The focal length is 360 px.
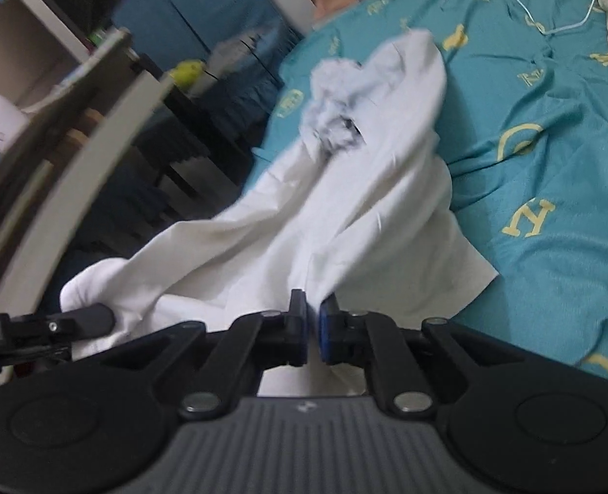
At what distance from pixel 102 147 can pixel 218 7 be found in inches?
37.00

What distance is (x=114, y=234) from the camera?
120.9cm

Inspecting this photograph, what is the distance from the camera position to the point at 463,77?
0.479 meters

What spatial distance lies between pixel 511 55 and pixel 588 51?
0.135 metres

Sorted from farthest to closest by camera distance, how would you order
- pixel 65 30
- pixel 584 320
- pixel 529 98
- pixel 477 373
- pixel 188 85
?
pixel 65 30 > pixel 188 85 > pixel 529 98 > pixel 584 320 > pixel 477 373

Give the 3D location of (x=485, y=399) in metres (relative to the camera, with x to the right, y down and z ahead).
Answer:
(0.033, 0.029, 0.056)

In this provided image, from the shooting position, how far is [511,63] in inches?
17.48

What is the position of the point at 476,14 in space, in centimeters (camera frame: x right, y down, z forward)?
(35.0, -45.6, 55.8)

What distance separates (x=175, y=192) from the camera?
1.775m

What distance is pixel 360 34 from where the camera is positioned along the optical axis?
76.4cm

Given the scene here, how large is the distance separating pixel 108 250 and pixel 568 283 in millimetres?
1322

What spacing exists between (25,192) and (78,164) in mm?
144

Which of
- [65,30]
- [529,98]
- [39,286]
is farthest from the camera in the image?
[65,30]

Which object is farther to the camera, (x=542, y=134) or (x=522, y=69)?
(x=522, y=69)

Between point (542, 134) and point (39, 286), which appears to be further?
point (39, 286)

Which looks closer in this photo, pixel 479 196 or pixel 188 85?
pixel 479 196

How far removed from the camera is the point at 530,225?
0.990ft

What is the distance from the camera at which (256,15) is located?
4.243ft

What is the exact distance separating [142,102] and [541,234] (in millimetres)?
923

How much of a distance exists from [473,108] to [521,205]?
19.1cm

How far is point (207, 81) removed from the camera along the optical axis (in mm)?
1166

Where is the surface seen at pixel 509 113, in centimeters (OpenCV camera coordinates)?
(26.0, -16.2, 38.3)

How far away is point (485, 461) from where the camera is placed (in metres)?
0.044
